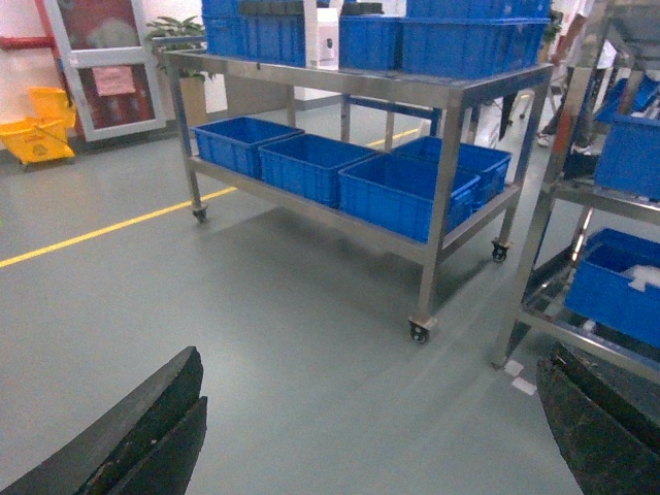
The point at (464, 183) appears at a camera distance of 62.4 inches.
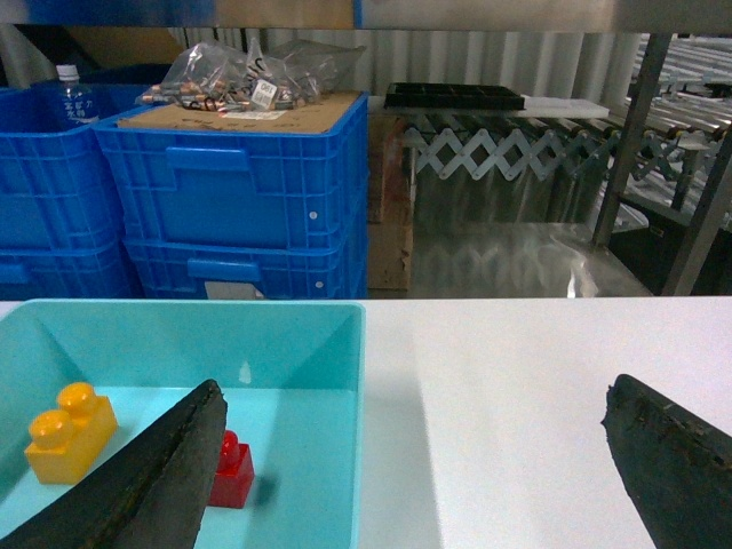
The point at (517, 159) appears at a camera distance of 59.1 inches.
